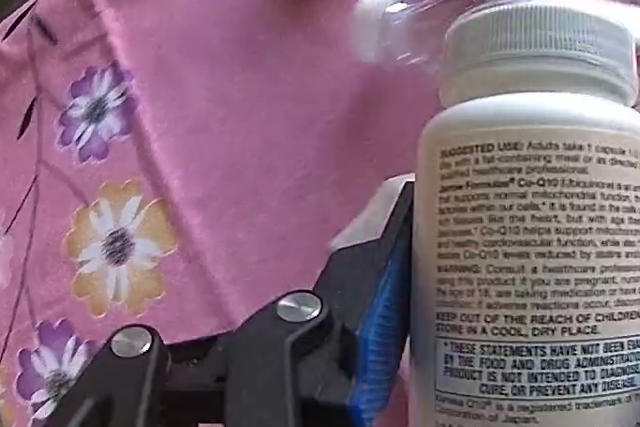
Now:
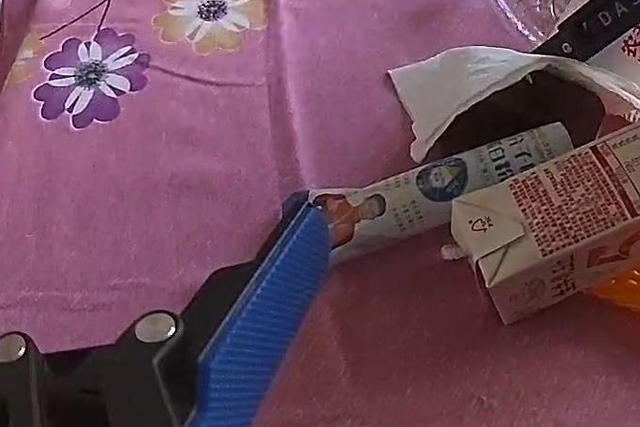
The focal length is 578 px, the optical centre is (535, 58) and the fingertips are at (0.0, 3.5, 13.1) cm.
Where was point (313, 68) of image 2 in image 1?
[250, 283]
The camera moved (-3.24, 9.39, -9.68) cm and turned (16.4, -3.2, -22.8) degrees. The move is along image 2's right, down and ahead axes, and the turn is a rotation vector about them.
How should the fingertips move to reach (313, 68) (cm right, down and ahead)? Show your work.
In image 1: (250, 283)
Lens distortion: large, but it has little effect on this depth
Without the rotation = (250, 283) rotated by (-16.4, 3.2, 22.8) degrees = (149, 341)
Shift in y = 341 - 68 = 273 px
Pixels from centre = 341 - 58 = 283 px
Depth = (focal length * move down - pixels from centre * move ahead) / shift = (578 * 9.39 - 283 * (-9.68)) / 273 = (5427.42 - (-2739.44)) / 273 = 8166.86 / 273 = 29.9 cm
Right of the camera ~ -12.1 cm
Down from the camera ~ 0.6 cm
From the fingertips = (right, down, depth) - fingertips = (-12.1, 0.6, 29.9) - (0.0, 3.5, 13.1) = (-12.1, -2.9, 16.8) cm
Would closing now pinch that exact spot? no
